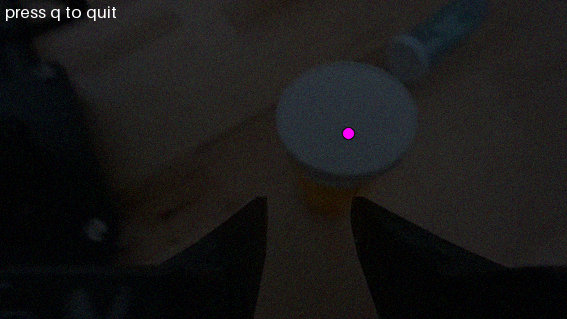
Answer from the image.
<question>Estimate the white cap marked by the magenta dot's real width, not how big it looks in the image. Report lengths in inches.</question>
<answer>Approx. 1.8 in</answer>
